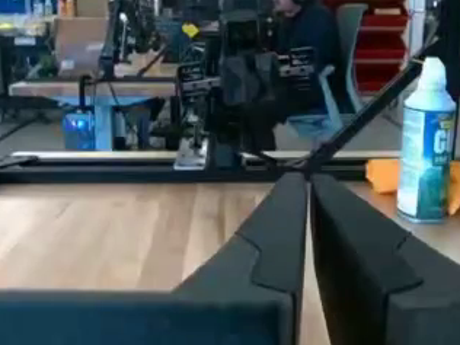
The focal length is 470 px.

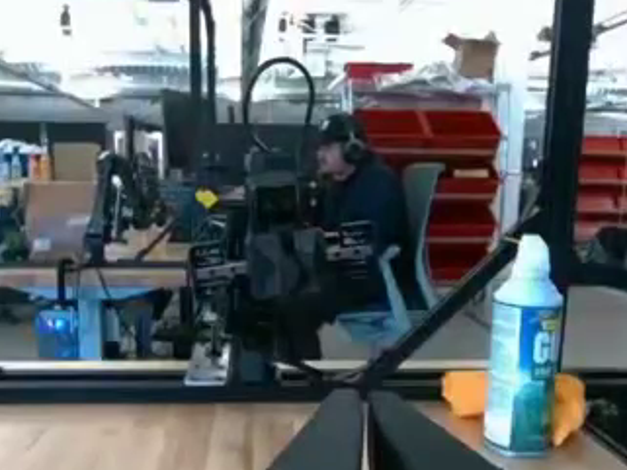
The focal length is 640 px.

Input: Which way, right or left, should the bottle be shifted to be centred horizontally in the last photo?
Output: Left
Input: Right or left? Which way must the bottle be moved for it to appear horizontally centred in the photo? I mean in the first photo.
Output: Left
